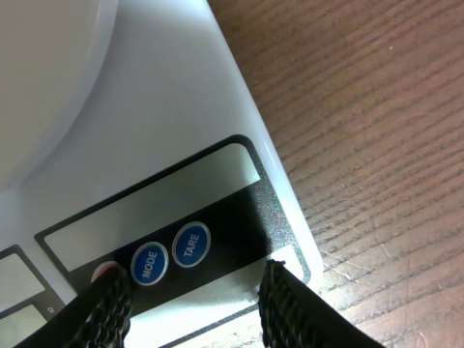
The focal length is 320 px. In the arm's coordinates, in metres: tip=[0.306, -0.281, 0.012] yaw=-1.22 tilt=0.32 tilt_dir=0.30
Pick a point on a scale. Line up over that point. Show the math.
Scale: at (142, 187)
Where the gripper would land: (192, 280)
Gap right in the picture ~ -0.014 m
Gap up in the picture ~ 0.031 m
Picture right, in the arm's axes = (cos(yaw), sin(yaw)) = (cos(-1.22), sin(-1.22)) = (0.344, -0.939)
Picture up, in the arm's axes = (-sin(yaw), cos(yaw)) = (0.939, 0.344)
Move = gap right * picture right + gap up * picture up = -0.014 * (0.344, -0.939) + 0.031 * (0.939, 0.344) = (0.024, 0.024) m
New position = tip + move = (0.306, -0.281) + (0.024, 0.024) = (0.330, -0.257) m
Distance to move = sqrt(0.024**2 + 0.024**2) = 0.034 m
Lined up to begin with (within 0.02 m)? 0.034 >= 0.02, so no
